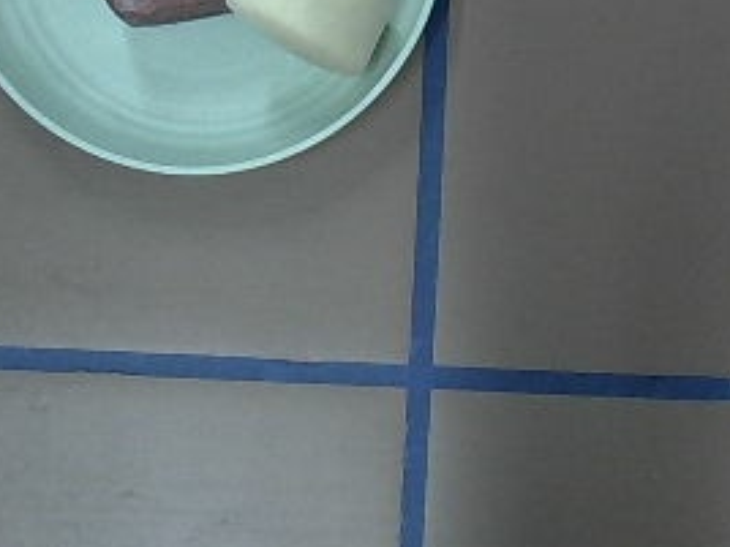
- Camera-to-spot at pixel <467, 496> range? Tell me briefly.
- It's 521 mm away.
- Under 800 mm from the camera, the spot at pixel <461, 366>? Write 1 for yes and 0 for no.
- 1
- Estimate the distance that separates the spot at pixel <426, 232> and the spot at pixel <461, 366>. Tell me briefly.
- Looks like 57 mm.
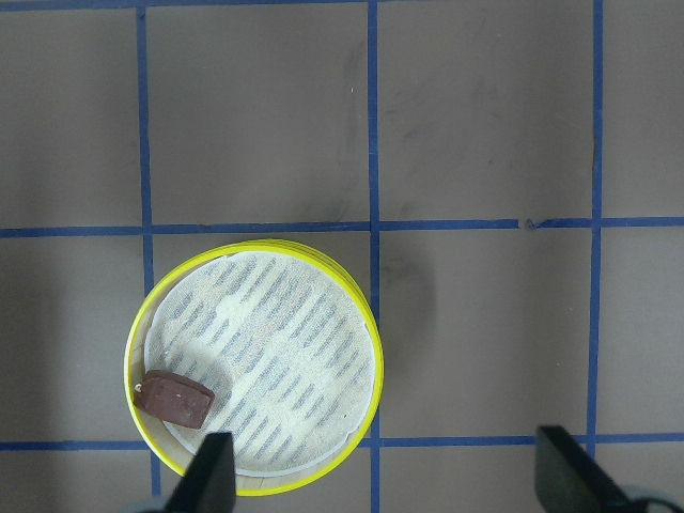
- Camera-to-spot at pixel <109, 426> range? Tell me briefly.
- It's 545 mm away.
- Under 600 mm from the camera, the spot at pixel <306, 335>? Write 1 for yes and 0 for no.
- 1
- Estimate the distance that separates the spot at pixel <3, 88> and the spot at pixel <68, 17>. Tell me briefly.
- Looks like 102 mm.
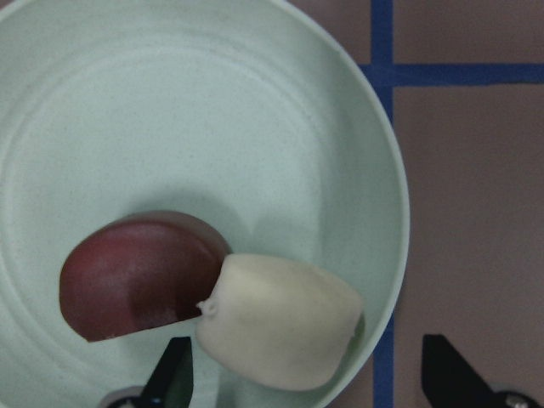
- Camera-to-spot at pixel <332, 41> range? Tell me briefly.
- It's 147 mm away.
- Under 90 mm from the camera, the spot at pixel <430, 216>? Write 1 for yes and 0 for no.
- 0
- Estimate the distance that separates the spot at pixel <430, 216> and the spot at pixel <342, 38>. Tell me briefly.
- Looks like 89 mm.
